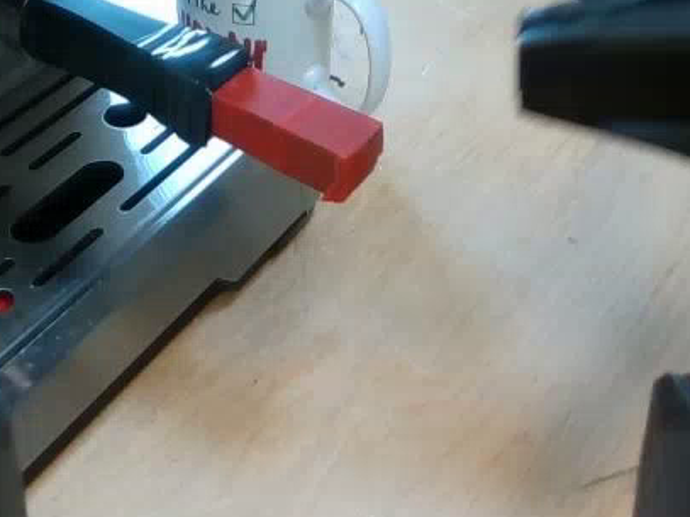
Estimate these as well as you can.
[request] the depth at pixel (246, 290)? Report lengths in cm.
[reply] 45.3 cm or so.
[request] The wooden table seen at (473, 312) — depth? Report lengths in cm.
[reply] That's 45.2 cm.
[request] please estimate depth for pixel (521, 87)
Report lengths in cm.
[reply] It's roughly 25.2 cm from the lens.
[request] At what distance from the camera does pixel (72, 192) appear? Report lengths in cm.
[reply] The camera is 41.4 cm from pixel (72, 192).
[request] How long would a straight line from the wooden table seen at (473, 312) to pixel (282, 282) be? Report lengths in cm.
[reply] Approximately 8.5 cm.
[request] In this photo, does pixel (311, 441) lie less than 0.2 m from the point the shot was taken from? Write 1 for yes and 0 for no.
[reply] 0
